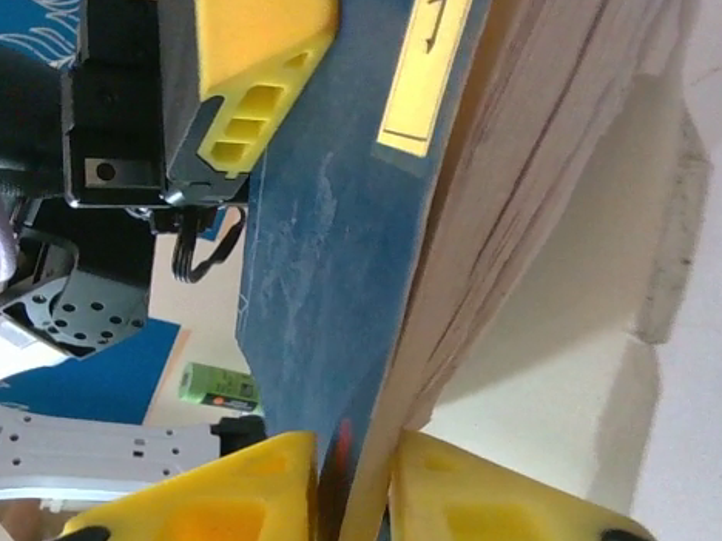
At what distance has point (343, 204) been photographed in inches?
4.71

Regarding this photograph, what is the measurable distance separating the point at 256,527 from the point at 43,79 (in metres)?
0.231

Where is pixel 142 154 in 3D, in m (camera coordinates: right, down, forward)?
(-0.071, -0.038, 0.194)

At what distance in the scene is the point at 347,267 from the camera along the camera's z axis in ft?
0.378

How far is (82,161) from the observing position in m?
0.185

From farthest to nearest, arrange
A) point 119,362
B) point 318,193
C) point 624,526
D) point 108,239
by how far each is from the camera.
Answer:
point 119,362 → point 108,239 → point 318,193 → point 624,526

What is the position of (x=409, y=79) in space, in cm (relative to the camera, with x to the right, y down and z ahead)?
(0.7, -2.9, 9.1)

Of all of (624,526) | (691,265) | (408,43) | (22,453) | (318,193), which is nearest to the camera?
(624,526)

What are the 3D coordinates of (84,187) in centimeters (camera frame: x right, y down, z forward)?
(-8.7, -2.6, 18.6)

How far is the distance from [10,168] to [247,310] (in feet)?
0.411

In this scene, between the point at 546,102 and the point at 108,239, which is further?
the point at 108,239

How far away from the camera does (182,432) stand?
1.699 ft

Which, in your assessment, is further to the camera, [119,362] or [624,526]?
[119,362]

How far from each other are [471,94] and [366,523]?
61mm

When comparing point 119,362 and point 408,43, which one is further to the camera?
point 119,362

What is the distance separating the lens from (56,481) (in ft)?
1.473

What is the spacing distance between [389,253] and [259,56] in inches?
2.77

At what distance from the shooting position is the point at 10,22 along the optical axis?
606 millimetres

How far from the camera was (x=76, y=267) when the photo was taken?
0.909ft

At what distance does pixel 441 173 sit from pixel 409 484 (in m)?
0.039

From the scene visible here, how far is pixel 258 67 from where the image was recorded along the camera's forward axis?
14.1 cm

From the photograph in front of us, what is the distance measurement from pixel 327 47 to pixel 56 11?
2.028 feet

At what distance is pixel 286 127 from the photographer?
0.161 meters
